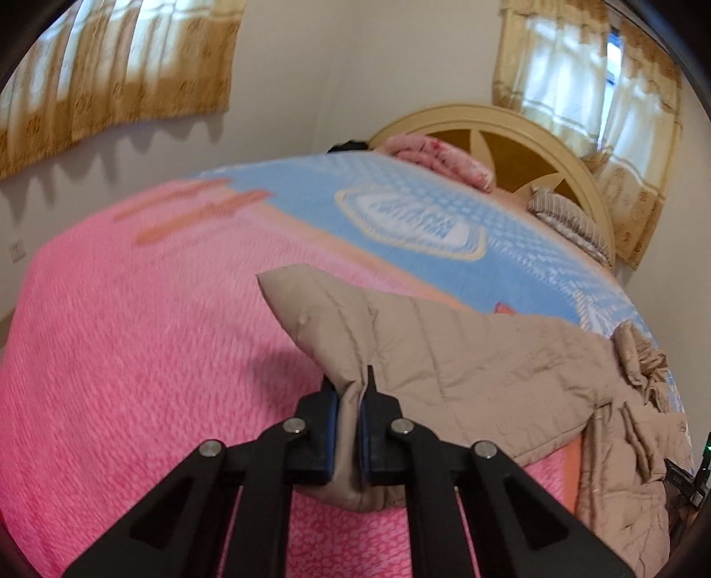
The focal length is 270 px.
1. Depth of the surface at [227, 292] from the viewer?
about 0.24 metres
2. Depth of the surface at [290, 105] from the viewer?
about 1.48 metres
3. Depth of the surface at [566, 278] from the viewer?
about 0.57 metres
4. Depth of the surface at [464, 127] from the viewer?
about 1.35 metres
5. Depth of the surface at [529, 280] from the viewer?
about 0.46 metres
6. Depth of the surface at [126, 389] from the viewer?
about 0.14 metres
